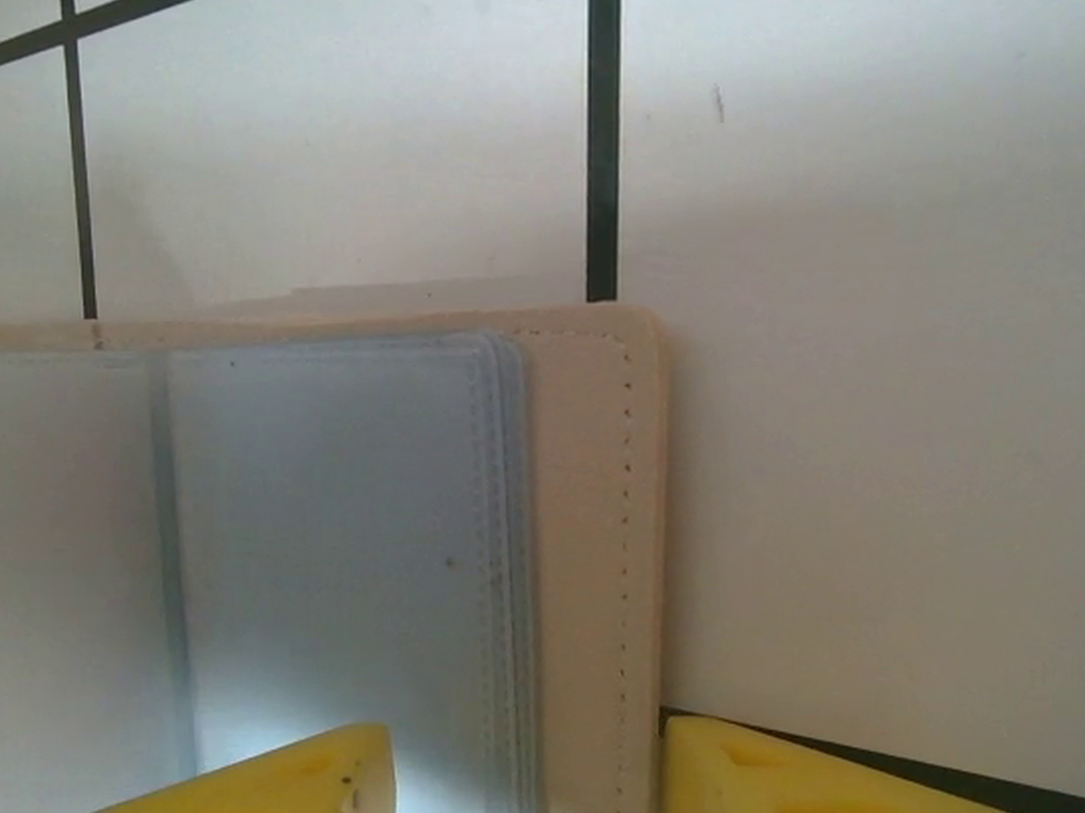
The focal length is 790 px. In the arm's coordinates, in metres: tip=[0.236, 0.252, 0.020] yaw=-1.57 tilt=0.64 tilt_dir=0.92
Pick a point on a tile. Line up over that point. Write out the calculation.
Tile: pixel (790, 603)
Where the gripper would land: (533, 757)
Offset right in the picture ~ 0.028 m
Offset up in the picture ~ 0.021 m
Picture right, in the arm's axes = (cos(yaw), sin(yaw)) = (cos(-1.57), sin(-1.57)) = (0.001, -1.000)
Picture up, in the arm's axes = (-sin(yaw), cos(yaw)) = (1.000, 0.001)
Move = offset right * picture right + offset up * picture up = 0.028 * (0.001, -1.000) + 0.021 * (1.000, 0.001) = (0.021, -0.028) m
Goal = tip + move = (0.236, 0.252) + (0.021, -0.028) = (0.257, 0.224) m
Length of the move = sqrt(0.021**2 + (-0.028)**2) = 0.035 m
Already lined up (within 0.02 m)? 0.035 >= 0.02, so no
